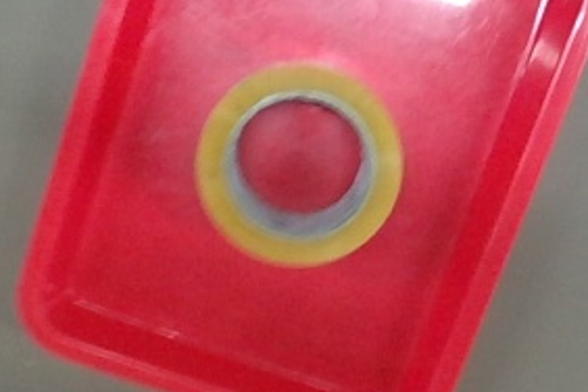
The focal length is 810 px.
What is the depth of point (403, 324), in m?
0.502
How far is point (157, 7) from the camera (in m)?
0.479
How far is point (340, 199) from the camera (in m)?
0.493
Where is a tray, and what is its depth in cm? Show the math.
Location: (197, 347)
Edges: (86, 60), (527, 209)
Size in pixels = sqrt((527 - 86)**2 + (209 - 60)**2) = 465 px
Actual size ~ 26.5 cm
Depth = focal length * actual size / size in pixels = 810 * 26.5 / 465 = 46.2 cm
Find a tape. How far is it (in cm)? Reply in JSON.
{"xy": [217, 165], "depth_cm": 47.8}
